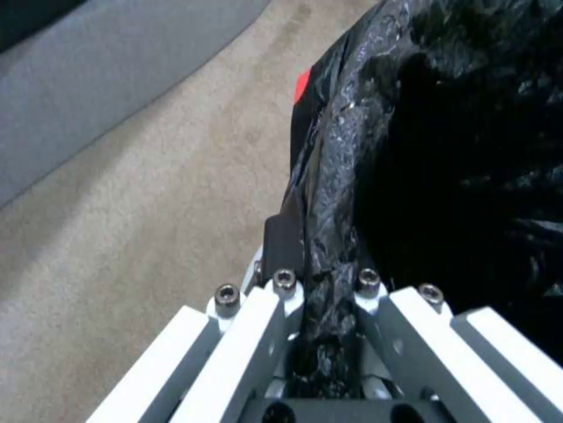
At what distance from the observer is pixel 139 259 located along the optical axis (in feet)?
1.524

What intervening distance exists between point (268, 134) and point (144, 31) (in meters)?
0.279

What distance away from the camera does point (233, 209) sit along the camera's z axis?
0.534 m

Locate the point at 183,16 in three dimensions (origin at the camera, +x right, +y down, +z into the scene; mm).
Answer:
(-204, -302, 588)

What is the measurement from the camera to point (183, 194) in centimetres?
53.1

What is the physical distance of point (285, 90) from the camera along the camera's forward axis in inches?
27.81

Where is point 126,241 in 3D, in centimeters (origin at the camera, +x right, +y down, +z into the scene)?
(-25.9, 3.7, 47.5)

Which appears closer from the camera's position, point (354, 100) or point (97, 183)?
point (354, 100)

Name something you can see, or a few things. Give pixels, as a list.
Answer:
- crinkly black bag (411, 147)

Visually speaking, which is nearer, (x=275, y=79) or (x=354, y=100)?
(x=354, y=100)

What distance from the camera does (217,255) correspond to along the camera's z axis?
48.8cm

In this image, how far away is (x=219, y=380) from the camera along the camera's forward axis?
0.065 m

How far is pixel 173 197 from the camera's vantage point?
20.69 inches

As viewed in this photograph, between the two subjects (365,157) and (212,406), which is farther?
(365,157)

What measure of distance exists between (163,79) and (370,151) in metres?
0.609

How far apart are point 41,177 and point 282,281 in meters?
0.581

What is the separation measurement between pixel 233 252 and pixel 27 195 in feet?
1.165

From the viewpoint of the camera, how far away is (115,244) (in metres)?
0.469
